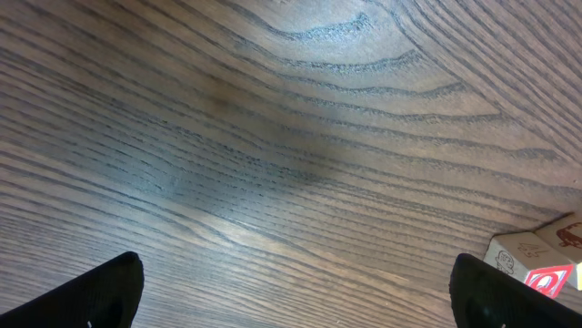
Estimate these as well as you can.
### What's the range from the camera to the red-faced block located at column 546, row 265 (centimeters)? Return JSON.
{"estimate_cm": 17.5}

### Depth of the spot at pixel column 53, row 264 from the viewer (centimeters)? Return JSON.
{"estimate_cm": 16.0}

### How far away from the viewer does the spot at pixel column 35, row 203 sit (centimeters)? Return JSON.
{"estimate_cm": 14.3}

### Please compute the straight-line distance between the spot at pixel column 68, row 79 and the red-faced block located at column 546, row 265. I need it in centimeters. Return JSON.
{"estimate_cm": 26.8}

### Work out how far the spot at pixel column 182, row 15 is from the camera's viewpoint. I need it in centimeters. Return JSON.
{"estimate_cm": 11.7}

### Guess how far the spot at pixel column 68, row 79 is from the lens. I need it in centimeters. Return JSON.
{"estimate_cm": 12.1}

### need distance the spot at pixel column 416, row 210 to the spot at pixel column 53, row 264
I need it in centimeters. Return JSON.
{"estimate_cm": 20.9}

